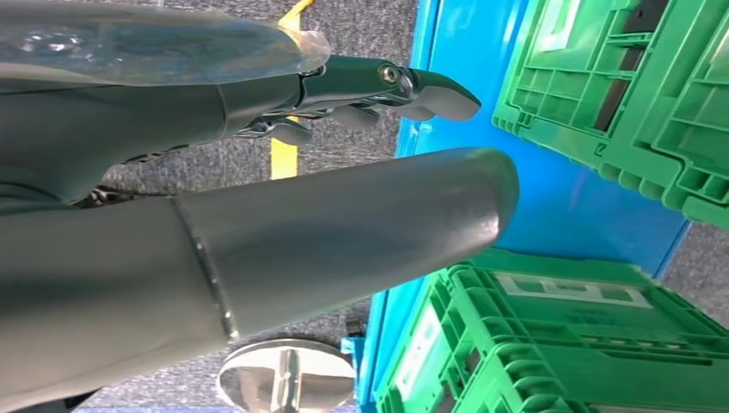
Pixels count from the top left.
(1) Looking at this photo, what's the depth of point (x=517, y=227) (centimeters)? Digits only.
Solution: 52.1
